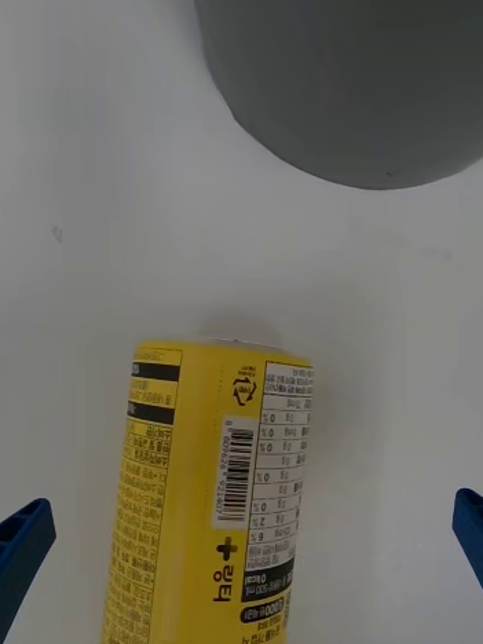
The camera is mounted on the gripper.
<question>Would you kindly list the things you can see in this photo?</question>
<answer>I can see a printed cylindrical container, a rounded grey object, a pale surface and two dark blue gripper tips.</answer>
<question>Camera-to-spot at (362, 61) range?</question>
<answer>Approximately 15.1 cm.</answer>
<question>What distance is the spot at (98, 513) from the camera at?</question>
<answer>Approximately 21.3 cm.</answer>
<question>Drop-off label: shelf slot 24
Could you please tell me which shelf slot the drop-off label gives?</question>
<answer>Shelf slot 24</answer>
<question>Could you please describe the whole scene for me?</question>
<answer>A yellow cylindrical container covered in printed Korean text lies on a pale, smooth surface. A rounded grey object reaches in from the top of the view, and dark blue gripper tips show at the left and right edges.</answer>
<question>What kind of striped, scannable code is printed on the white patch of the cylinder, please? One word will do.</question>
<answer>Barcode</answer>
<question>From the camera, how far is the bottle near (204, 560)?</question>
<answer>Approximately 15.5 cm.</answer>
